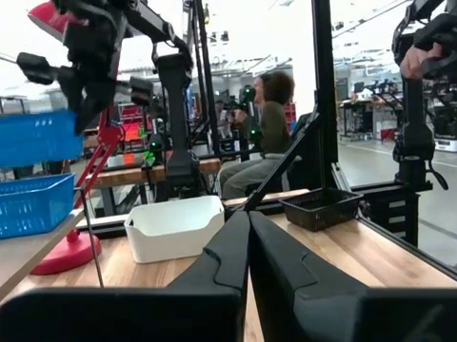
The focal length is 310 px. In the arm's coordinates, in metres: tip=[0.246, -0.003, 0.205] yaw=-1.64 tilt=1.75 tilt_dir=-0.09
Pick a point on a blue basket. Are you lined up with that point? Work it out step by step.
Blue basket: at (7, 209)
Spot straight below the gripper: below the image
Gap right in the image ≈ -0.288 m
Gap up in the image ≈ 0.262 m
Image right, in the arm's axes = (cos(yaw), sin(yaw)) = (cos(-1.64), sin(-1.64)) = (-0.069, -0.998)
Image up, in the arm's axes = (-sin(yaw), cos(yaw)) = (0.998, -0.069)
Move = gap right × image right + gap up × image up = -0.288 × (-0.069, -0.998) + 0.262 × (0.998, -0.069) = (0.281, 0.269) m
Goal = tip + move = (0.246, -0.003) + (0.281, 0.269) = (0.527, 0.266) m
Length of the move = √(0.281² + 0.269²) = 0.389 m
Lined up (within 0.02 m)? 0.389 ≥ 0.02, so no
